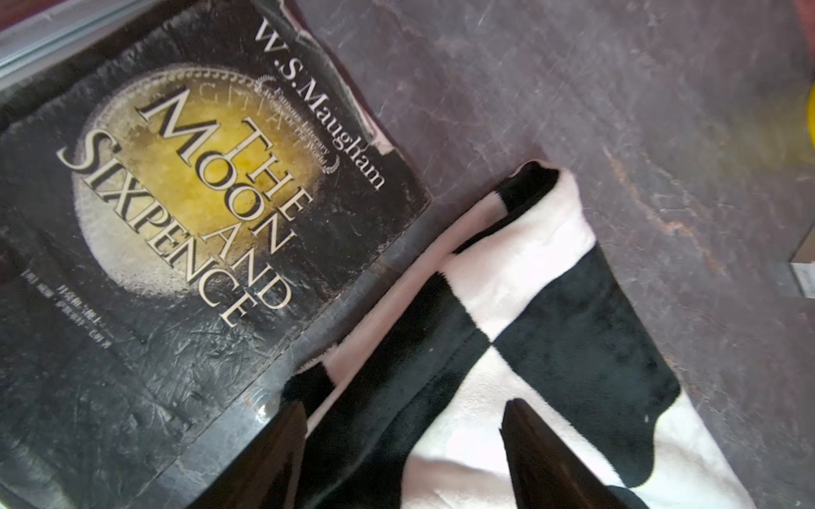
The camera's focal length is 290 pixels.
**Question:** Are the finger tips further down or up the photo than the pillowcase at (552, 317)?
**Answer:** down

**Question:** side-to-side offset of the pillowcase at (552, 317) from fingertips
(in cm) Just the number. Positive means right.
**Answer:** +10.5

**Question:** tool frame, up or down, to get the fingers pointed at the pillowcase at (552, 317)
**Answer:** down

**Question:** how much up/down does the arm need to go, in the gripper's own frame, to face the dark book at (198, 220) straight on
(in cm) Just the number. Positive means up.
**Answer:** +4.0

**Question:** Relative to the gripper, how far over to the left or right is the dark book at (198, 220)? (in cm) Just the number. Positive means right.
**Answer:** -9.7

